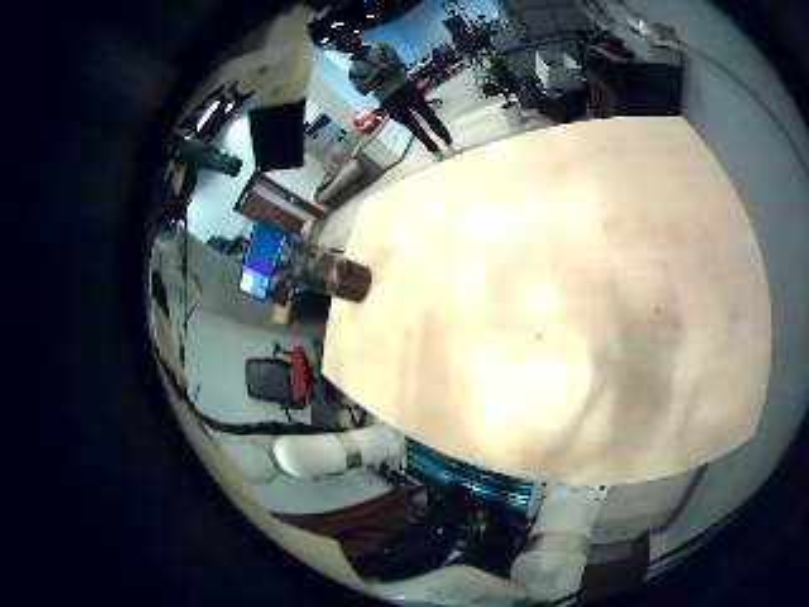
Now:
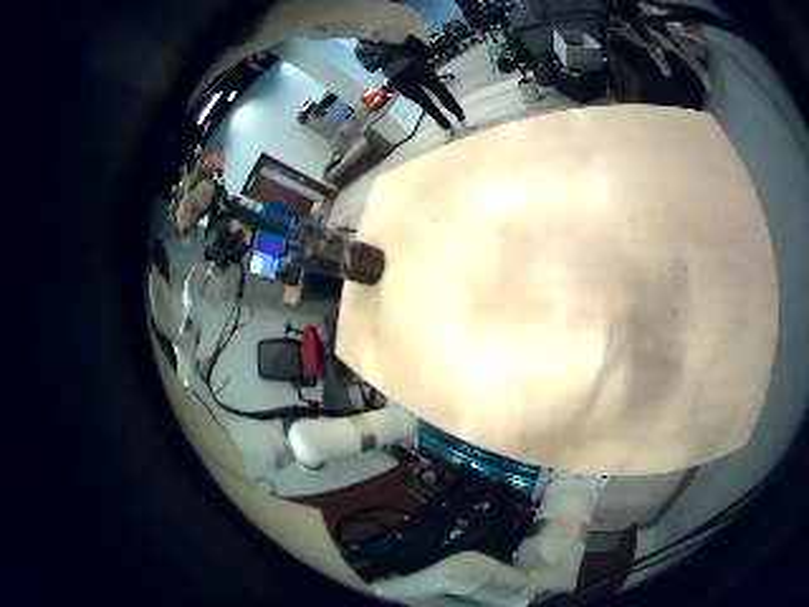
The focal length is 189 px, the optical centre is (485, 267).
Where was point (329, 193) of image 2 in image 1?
[320, 214]
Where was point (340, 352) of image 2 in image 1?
[327, 372]
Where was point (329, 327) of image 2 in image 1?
[318, 348]
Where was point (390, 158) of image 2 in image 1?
[380, 181]
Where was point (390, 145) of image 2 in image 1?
[380, 168]
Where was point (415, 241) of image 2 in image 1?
[404, 259]
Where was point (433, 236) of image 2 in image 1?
[421, 254]
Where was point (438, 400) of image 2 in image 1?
[428, 420]
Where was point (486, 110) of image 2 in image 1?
[473, 133]
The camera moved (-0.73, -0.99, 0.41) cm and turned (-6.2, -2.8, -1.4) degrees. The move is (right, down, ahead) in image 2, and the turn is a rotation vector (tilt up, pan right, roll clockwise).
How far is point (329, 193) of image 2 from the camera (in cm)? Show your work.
In image 1: (320, 214)
Lens distortion: too large to triangulate
Depth ≈ 317.1 cm
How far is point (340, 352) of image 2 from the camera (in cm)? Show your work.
In image 1: (327, 372)
Lens distortion: too large to triangulate
Depth ≈ 55.7 cm
